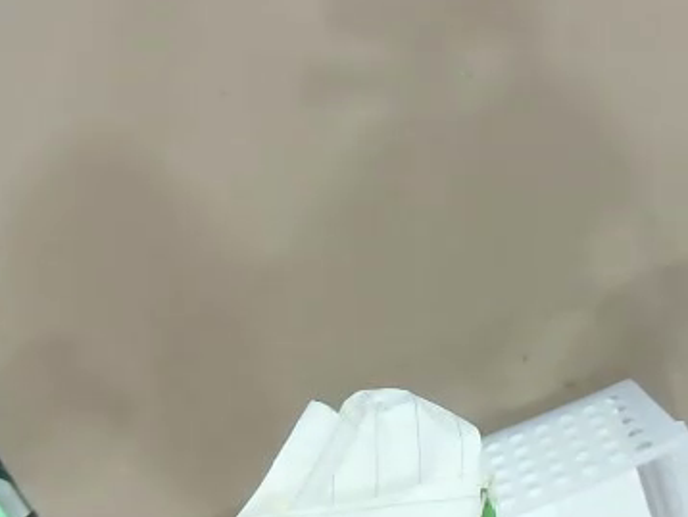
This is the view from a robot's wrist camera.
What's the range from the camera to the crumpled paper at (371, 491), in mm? 113 millimetres
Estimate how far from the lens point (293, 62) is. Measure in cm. 27.7 centimetres
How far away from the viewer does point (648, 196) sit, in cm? 28.2 centimetres
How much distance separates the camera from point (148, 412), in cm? 32.4 centimetres
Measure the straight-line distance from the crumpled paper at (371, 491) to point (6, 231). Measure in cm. 25.6 centimetres
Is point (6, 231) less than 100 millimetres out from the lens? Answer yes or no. No
